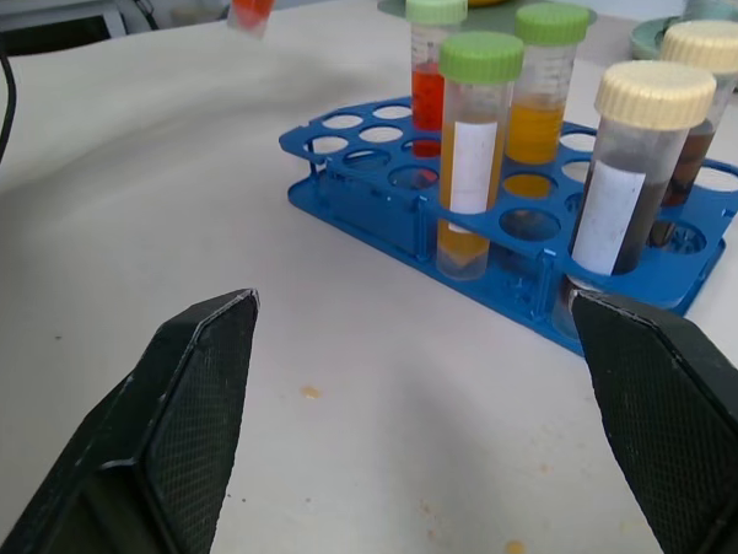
Judging by depth only, is the surface at column 151, row 404 nearer to the viewer than the surface at column 273, row 248? (yes/no)
=> yes
I want to know how far the surface at column 453, row 200 is from the camera.
=> 9.1 inches
Using depth, how far is the surface at column 672, row 274 from the surface at column 273, row 248?
=> 8.4 inches
From the camera's point of view, is the surface at column 284, row 206 more than 30 inches away? (yes/no)
=> no
Quick sanity check: the surface at column 647, row 479 more than 2 inches out from the camera? (yes/no)
=> yes
Is the surface at column 672, row 274 farther from the camera than the surface at column 547, row 318, or is it the other way around?
=> the surface at column 547, row 318
